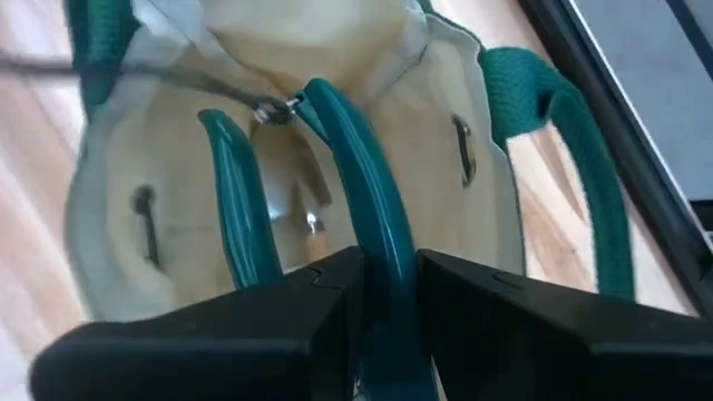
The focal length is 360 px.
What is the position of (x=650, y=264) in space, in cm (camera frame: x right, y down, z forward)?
(22.7, 4.8, 27.9)

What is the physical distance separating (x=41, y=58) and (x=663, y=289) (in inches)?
18.18

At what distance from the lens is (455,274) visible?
2.97 inches

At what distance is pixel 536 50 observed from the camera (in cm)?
27.7

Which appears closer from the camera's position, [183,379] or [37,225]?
[183,379]

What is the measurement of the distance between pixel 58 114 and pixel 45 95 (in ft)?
0.045

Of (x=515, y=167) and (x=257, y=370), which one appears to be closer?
(x=257, y=370)

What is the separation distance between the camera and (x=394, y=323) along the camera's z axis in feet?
0.310

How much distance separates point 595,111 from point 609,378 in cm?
29.4

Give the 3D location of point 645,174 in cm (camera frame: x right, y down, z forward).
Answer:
(21.6, -2.1, 27.1)

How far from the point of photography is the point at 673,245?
27.3 centimetres

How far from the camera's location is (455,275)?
7.5 centimetres

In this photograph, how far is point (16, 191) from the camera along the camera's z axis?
8.35 inches

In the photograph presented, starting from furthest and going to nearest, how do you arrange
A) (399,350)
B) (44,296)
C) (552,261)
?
1. (552,261)
2. (44,296)
3. (399,350)

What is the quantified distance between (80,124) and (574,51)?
340 millimetres

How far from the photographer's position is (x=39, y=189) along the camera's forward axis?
0.703ft

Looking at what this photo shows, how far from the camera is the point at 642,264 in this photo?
0.913ft

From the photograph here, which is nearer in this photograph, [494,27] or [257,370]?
[257,370]

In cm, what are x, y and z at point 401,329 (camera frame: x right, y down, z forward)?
(1.1, 3.3, 9.4)

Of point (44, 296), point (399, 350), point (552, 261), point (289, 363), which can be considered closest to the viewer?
point (289, 363)

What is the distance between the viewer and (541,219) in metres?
0.267

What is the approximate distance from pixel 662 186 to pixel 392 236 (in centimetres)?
27.9

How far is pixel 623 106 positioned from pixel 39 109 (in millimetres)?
392
